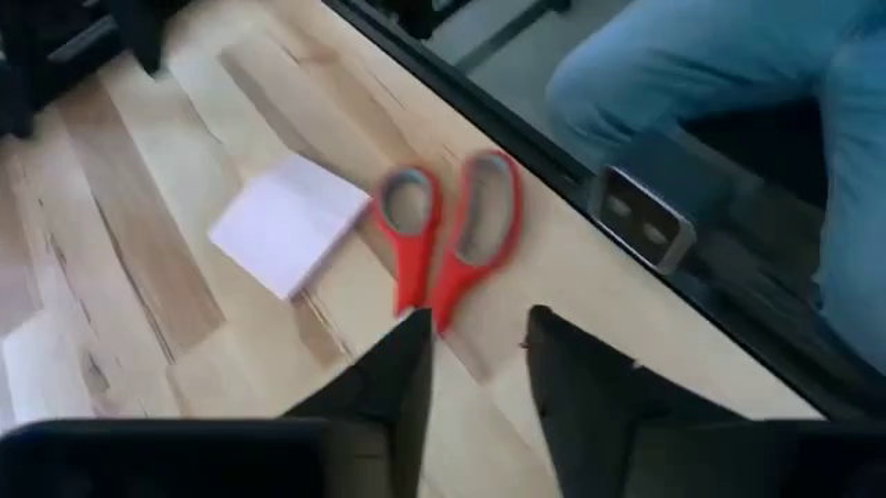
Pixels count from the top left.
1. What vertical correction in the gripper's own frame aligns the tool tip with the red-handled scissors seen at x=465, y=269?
You'd move 3.1 centimeters down.
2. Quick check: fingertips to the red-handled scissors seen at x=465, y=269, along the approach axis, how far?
Close to 11.7 centimeters.
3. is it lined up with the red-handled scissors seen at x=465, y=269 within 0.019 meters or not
nope
